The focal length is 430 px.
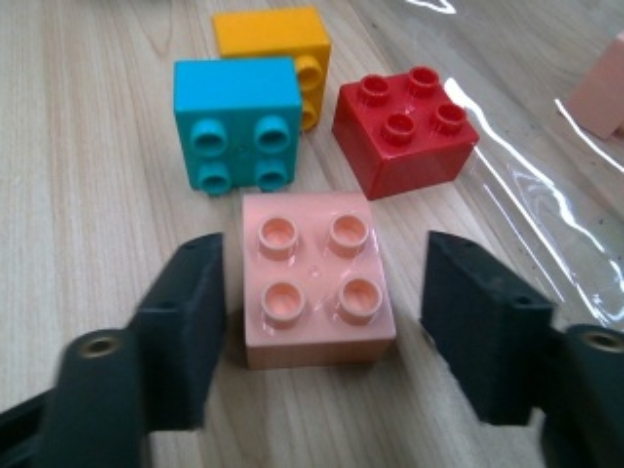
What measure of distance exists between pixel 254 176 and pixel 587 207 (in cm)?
10.4

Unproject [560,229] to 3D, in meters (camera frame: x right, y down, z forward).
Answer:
(0.075, -0.002, 0.132)

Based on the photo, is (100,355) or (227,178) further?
(227,178)

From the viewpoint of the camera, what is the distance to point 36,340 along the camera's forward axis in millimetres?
99

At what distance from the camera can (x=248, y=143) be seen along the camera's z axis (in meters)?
0.11

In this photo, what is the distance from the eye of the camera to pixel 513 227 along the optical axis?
13.0 cm

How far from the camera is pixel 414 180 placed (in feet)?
0.42

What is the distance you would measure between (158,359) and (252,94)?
67 mm

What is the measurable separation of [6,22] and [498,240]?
19.5 cm

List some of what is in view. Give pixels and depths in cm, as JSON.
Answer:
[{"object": "teal brick", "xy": [236, 121], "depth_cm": 10.4}]

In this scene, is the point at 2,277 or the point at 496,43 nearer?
the point at 2,277

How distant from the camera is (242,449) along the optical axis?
3.62 inches

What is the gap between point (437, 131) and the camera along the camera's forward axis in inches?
4.79

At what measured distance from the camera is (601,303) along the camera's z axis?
0.393ft

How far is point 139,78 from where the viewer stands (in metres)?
0.15

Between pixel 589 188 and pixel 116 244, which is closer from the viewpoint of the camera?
pixel 116 244

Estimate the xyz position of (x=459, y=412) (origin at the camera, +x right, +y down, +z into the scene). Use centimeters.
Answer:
(3.4, 4.2, 10.1)

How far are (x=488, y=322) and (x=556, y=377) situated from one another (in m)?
0.01
